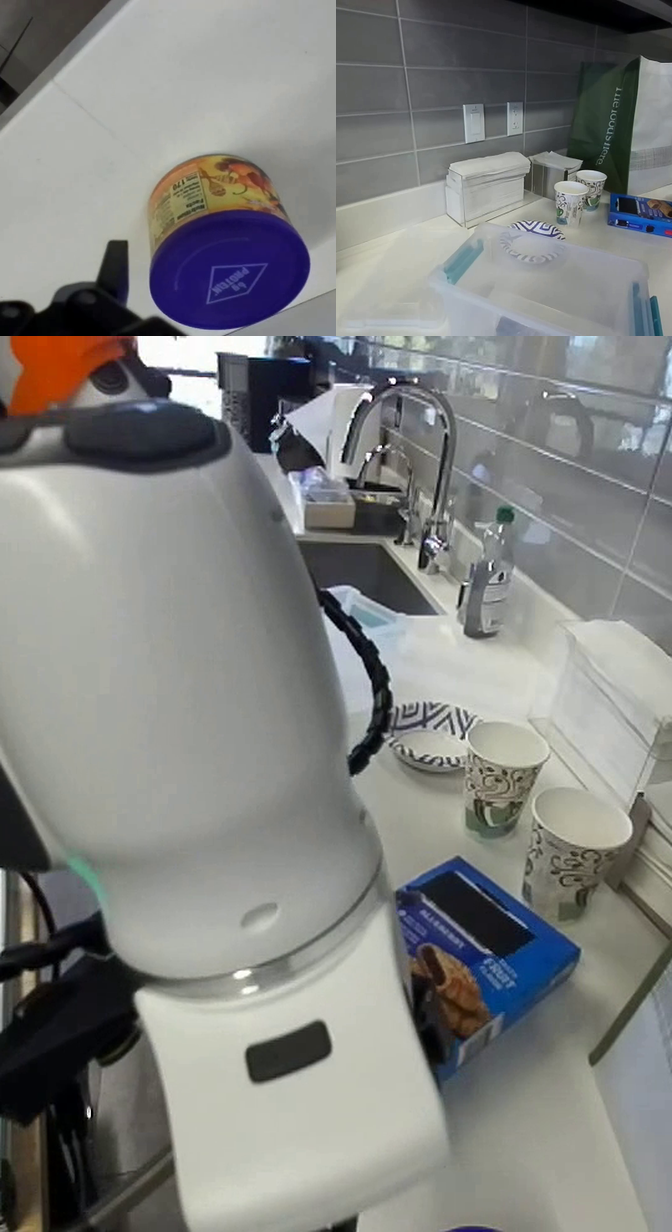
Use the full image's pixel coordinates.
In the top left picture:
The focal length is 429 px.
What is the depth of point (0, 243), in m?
0.29
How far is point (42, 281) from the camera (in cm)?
31.4
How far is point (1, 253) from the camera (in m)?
0.29
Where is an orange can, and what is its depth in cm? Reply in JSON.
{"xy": [228, 239], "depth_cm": 21.8}
